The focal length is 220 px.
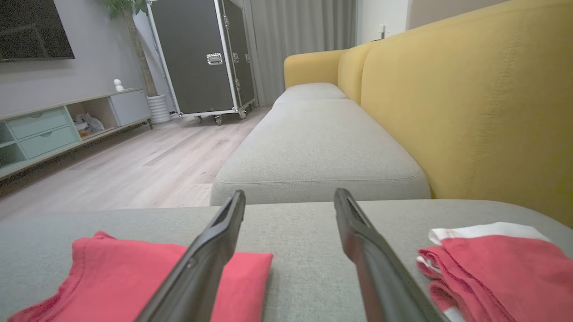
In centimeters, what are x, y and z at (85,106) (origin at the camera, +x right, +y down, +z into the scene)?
(-207.8, -75.1, 219.2)

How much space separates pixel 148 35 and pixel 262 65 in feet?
5.435

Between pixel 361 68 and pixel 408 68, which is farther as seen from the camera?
pixel 361 68

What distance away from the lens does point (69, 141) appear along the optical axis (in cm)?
177.7

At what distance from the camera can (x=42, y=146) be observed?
1.581 metres

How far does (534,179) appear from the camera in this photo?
0.409 metres

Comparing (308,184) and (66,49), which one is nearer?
(308,184)

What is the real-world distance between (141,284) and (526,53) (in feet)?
2.042

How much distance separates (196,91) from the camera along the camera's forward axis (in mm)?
2440

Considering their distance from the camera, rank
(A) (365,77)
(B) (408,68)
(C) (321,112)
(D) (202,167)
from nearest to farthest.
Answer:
(B) (408,68), (C) (321,112), (A) (365,77), (D) (202,167)

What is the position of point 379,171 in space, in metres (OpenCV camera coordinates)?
(0.218, -0.017, 0.518)

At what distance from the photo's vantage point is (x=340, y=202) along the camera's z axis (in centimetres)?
9.8

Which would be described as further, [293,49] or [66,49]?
[293,49]

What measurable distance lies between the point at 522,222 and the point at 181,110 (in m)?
2.889

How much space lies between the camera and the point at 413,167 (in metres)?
0.534

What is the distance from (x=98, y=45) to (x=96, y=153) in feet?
4.355

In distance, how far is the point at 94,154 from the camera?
6.725 feet

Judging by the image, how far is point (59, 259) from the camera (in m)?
0.290

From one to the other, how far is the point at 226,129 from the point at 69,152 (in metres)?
1.545

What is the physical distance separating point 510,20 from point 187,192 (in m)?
1.324

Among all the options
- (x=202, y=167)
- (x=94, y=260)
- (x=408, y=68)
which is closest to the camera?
(x=94, y=260)

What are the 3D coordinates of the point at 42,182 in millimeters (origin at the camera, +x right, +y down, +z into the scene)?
(-1843, 26, 1569)

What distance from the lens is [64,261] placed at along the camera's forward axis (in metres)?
0.285
